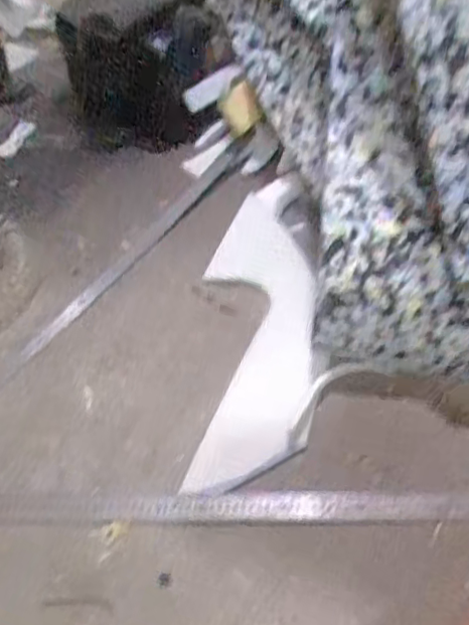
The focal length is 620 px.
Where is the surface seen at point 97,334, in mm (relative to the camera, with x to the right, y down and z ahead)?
(-222, 39, 1012)

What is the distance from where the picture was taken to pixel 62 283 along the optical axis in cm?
109.8

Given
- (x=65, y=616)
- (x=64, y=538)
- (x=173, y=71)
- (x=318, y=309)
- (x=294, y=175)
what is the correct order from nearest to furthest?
(x=65, y=616) → (x=64, y=538) → (x=318, y=309) → (x=294, y=175) → (x=173, y=71)

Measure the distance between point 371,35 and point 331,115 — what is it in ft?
0.352

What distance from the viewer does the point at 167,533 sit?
2.433ft

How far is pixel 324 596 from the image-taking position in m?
0.670

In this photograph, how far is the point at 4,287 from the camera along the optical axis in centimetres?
104.1

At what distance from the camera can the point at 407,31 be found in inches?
29.81

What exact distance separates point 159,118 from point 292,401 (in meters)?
0.687

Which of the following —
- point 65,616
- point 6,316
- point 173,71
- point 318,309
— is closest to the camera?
point 65,616

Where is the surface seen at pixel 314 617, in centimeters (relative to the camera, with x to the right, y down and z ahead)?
(9.1, 34.6, 65.7)

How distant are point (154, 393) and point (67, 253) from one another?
0.361 m

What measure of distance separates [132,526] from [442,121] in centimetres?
61.9

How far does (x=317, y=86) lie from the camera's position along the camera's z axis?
109.9 cm

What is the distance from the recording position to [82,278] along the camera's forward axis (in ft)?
3.649

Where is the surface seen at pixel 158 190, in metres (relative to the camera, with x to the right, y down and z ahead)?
(-0.148, -0.234, 1.265)

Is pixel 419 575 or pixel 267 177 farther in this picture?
pixel 267 177

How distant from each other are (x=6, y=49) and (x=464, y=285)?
1365mm

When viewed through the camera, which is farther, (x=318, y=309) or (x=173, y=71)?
(x=173, y=71)

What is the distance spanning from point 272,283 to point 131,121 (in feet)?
1.670

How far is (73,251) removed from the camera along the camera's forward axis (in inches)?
45.41

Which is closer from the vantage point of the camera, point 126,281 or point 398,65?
point 398,65

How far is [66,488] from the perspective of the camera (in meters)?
0.805
